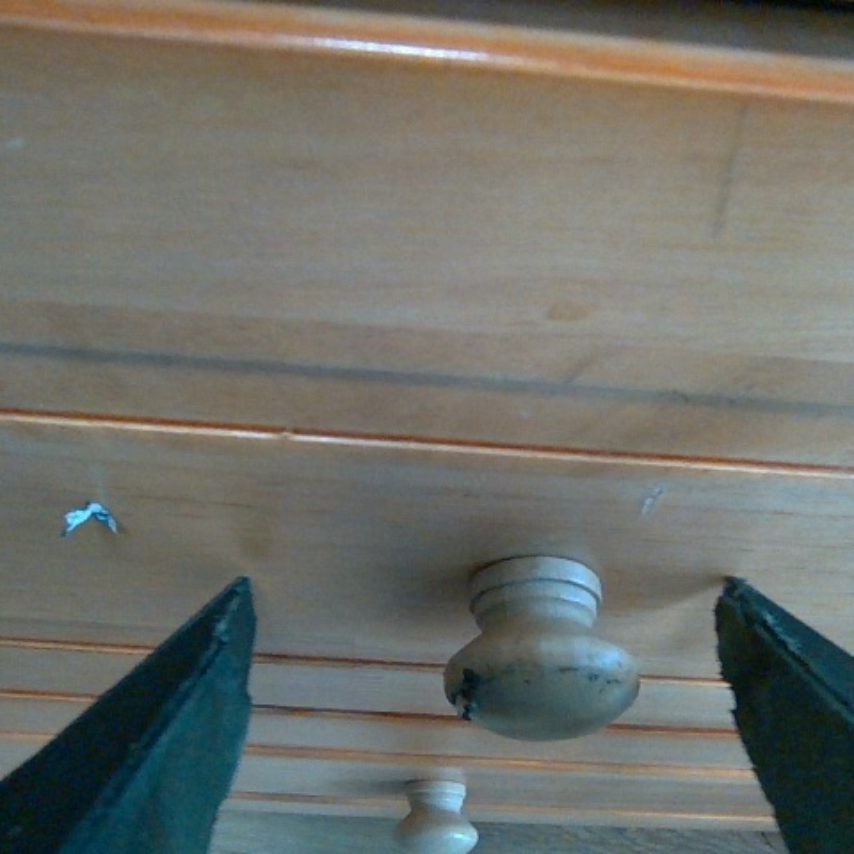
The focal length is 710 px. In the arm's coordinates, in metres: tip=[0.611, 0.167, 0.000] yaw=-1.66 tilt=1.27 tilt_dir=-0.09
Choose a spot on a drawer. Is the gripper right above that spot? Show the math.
Drawer: at (310, 536)
Going straight down, the gripper lands at: (471, 593)
Offset right in the picture ≈ -0.022 m
Offset up in the picture ≈ 0.000 m
Picture right, in the arm's axes = (cos(yaw), sin(yaw)) = (cos(-1.66), sin(-1.66)) = (-0.089, -0.996)
Picture up, in the arm's axes = (-sin(yaw), cos(yaw)) = (0.996, -0.089)
Move = offset right × picture right + offset up × picture up = -0.022 × (-0.089, -0.996) + 0.000 × (0.996, -0.089) = (0.002, 0.022) m
New position = tip + move = (0.611, 0.167) + (0.002, 0.022) = (0.613, 0.189) m
Distance to move = √(0.002² + 0.022²) = 0.022 m
Lined up (within 0.02 m)? 0.022 ≥ 0.02, so no
